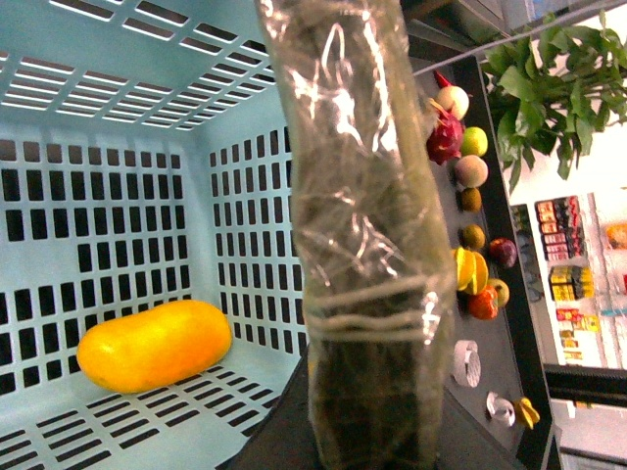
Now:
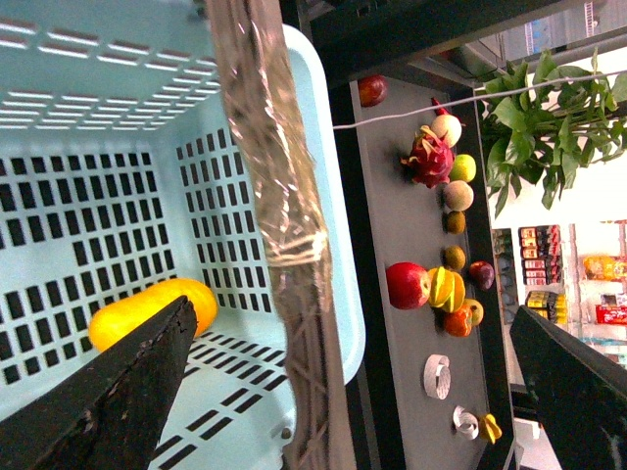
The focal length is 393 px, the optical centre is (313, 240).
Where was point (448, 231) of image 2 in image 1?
[463, 209]
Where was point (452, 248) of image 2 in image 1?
[469, 227]
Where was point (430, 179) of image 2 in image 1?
[440, 155]
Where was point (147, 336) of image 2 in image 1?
on the gripper
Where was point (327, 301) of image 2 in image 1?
moved
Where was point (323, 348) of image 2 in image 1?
moved
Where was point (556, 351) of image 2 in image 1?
on the gripper
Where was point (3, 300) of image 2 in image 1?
out of view
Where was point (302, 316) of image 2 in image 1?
moved
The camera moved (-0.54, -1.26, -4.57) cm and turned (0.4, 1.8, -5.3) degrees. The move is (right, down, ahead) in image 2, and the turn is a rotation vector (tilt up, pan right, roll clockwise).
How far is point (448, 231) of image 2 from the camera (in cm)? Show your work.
Same point in image 1: (463, 209)
Lens distortion: small
Corrected for the turn = (463, 209) rotated by (-0.4, -1.8, 5.3) degrees = (451, 225)
Parallax in y = 225 - 231 = -6 px, too small to triangulate
Depth by eye ≈ 111.1 cm
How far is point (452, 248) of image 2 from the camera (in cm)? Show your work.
Same point in image 1: (469, 227)
Lens distortion: small
Corrected for the turn = (469, 227) rotated by (-0.4, -1.8, 5.3) degrees = (455, 244)
Parallax in y = 244 - 248 = -4 px, too small to triangulate
Depth by eye ≈ 108.4 cm
